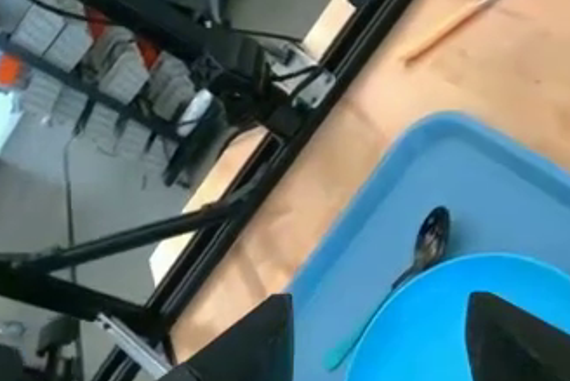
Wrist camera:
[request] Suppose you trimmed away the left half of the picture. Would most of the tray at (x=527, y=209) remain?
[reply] yes
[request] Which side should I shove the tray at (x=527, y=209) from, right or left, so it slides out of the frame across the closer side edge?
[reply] left
